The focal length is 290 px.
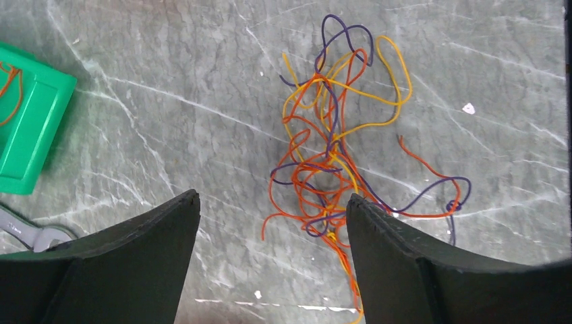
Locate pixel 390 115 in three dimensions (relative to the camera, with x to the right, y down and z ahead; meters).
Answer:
(0.092, -0.042, 0.252)

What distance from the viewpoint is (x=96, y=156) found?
293 mm

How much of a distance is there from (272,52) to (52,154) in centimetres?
25.2

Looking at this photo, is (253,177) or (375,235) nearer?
(375,235)

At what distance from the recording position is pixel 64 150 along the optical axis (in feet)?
0.979

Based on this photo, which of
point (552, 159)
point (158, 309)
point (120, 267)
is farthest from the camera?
point (552, 159)

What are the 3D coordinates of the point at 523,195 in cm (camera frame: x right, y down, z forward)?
(19.4, 2.6, 23.5)

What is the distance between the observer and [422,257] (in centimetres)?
7.1

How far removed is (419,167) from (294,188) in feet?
0.357

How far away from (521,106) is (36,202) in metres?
0.468

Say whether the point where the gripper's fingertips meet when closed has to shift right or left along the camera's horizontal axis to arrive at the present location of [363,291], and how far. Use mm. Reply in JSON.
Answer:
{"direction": "right", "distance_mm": 37}

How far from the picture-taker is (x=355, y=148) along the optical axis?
0.256m

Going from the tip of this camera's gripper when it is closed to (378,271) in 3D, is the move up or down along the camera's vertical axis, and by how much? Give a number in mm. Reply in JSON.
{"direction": "down", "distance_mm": 18}

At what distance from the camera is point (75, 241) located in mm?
83

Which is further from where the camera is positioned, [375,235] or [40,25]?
[40,25]

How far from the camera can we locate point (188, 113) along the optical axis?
279 millimetres

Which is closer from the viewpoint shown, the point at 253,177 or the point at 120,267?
the point at 120,267

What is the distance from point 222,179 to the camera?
0.272m

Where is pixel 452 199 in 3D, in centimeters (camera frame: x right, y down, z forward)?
(14.0, 3.0, 24.3)

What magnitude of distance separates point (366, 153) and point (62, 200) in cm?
30.8

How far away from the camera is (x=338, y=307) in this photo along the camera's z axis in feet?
0.833

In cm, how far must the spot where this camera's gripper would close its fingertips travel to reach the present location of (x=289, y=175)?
11.5

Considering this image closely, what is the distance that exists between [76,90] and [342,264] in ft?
1.039

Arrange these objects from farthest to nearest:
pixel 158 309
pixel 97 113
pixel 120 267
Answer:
pixel 97 113 > pixel 158 309 > pixel 120 267

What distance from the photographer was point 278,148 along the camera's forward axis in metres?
0.265

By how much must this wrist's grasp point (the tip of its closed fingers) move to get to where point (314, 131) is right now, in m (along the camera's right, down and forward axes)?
(0.032, -0.046, 0.112)
